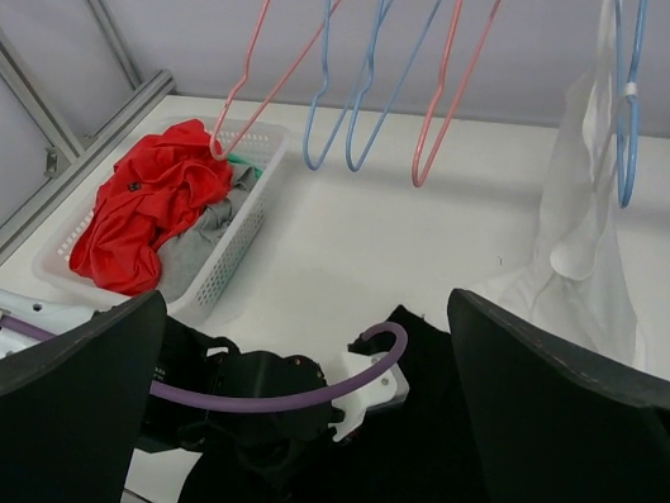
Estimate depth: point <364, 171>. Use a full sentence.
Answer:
Point <364, 171> is at a depth of 80.8 cm.
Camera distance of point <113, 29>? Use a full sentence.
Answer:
The estimated depth of point <113, 29> from the camera is 101.3 cm.
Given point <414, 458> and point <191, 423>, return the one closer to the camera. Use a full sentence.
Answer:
Of the two, point <414, 458> and point <191, 423>, the one nearest the camera is point <191, 423>.
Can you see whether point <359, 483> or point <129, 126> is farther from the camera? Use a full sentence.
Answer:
Of the two, point <359, 483> and point <129, 126>, the farther is point <129, 126>.
